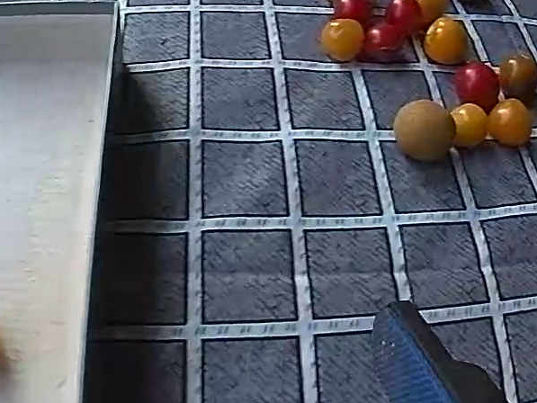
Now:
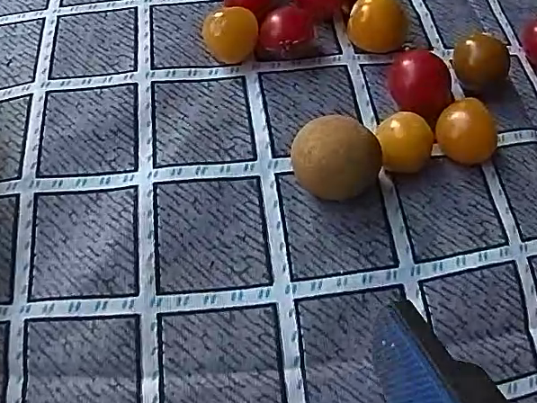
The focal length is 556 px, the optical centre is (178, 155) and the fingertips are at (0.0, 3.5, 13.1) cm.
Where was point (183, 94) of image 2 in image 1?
[308, 80]
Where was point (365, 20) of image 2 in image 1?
[439, 38]
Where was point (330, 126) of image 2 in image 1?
[423, 106]
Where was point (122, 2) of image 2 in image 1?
[252, 6]
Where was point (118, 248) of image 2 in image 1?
[272, 182]
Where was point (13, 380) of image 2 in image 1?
[193, 276]
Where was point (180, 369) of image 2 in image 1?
[322, 269]
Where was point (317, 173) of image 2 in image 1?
[415, 138]
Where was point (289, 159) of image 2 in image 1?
[390, 130]
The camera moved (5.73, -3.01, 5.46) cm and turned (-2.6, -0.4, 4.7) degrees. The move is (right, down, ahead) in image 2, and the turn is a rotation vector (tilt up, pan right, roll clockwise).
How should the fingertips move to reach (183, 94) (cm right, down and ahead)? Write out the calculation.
Same point in image 1: (308, 80)
Lens distortion: small
Without the rotation = (308, 80) rotated by (2.6, 0.4, -4.7) degrees = (305, 43)
Shift in x = 305 - 183 = 122 px
Pixels from centre = 305 - 178 = 127 px
Depth = (focal length * move right - pixels from centre * move ahead) / shift = (556 * 5.73 - 127 * 5.46) / 122 = (3185.88 - 693.42) / 122 = 2492.46 / 122 = 20.4 cm
Right of the camera = (x - centre x) * depth / focal length = (183 - 178) * 20.4 / 556 = 0.2 cm
Down from the camera = (y - centre y) * depth / focal length = (94 - 155) * 20.4 / 556 = -2.2 cm
Offset = (right, down, depth) - fingertips = (0.2, -2.2, 20.4) - (0.0, 3.5, 13.1) = (0.2, -5.7, 7.3) cm
Between the fingers? no
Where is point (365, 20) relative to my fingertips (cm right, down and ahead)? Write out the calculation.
Same point in image 1: (439, 38)
Lens distortion: too large to triangulate
Depth by eye ≈ 19.0 cm
Right of the camera ≈ 6.8 cm
Down from the camera ≈ -4.9 cm
Offset = (right, down, depth) - fingertips = (6.8, -4.9, 19.0) - (0.0, 3.5, 13.1) = (6.8, -8.4, 5.9) cm
Between the fingers? no
